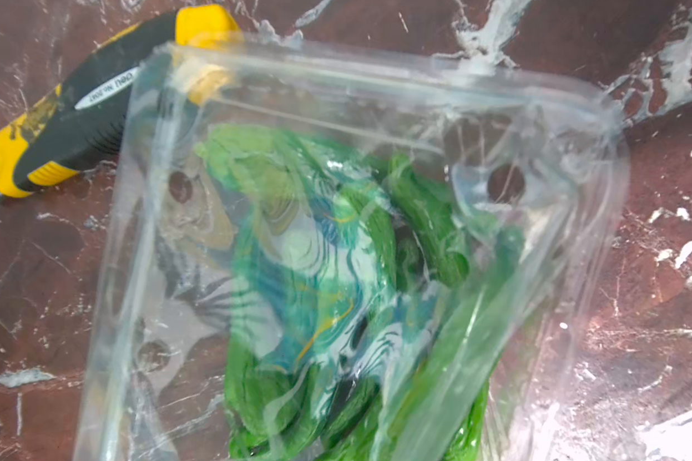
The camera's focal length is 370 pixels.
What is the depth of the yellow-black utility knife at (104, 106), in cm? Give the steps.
True size ≈ 3.1 cm
Edge pixels: (74, 70), (123, 129)
Apparent size = √((123 − 74)² + (129 − 70)²) = 77 px
Distance from the camera = focal length × true size / apparent size = 370 × 3.1 / 77 = 14.9 cm
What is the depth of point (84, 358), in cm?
19.0
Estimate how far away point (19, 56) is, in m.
0.18
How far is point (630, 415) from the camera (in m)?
0.15
